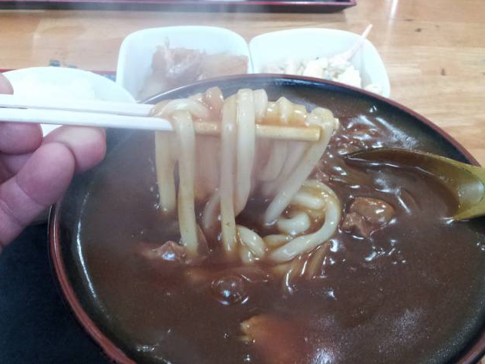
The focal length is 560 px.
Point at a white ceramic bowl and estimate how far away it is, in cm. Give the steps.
Location: (318, 48)
Edge pixels: (252, 41), (383, 64)
Span in pixels = √((383 - 252)² + (64 - 41)²) = 133 px
Physical span ≈ 9.2 cm
Distance = focal length × physical span / span in pixels = 560 × 9.2 / 133 = 38.7 cm
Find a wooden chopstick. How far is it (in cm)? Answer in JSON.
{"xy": [86, 114], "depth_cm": 21.7}
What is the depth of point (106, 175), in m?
0.249
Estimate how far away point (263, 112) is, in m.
0.224
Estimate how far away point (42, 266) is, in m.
0.296
